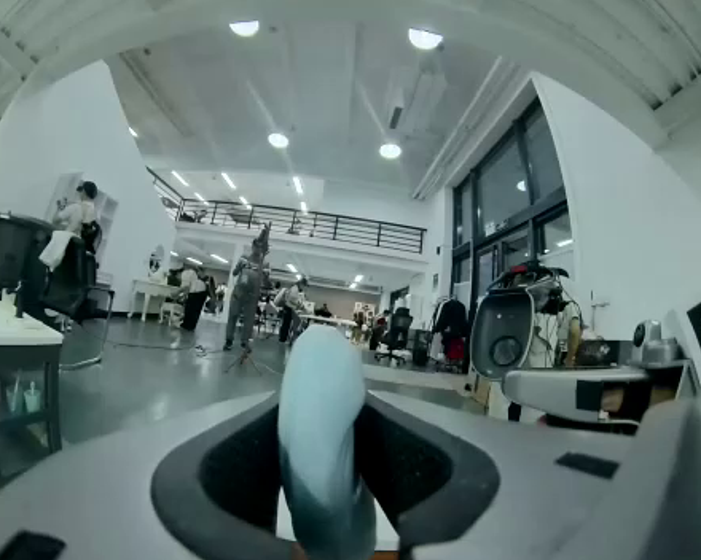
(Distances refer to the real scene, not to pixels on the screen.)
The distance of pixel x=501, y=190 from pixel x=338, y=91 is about 4.24 m.
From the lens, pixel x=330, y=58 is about 3.98 m away.
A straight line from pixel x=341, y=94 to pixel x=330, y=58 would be 0.95 m long.
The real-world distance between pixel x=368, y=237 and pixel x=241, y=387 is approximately 5.96 m.
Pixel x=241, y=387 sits 1.96 m from the camera.
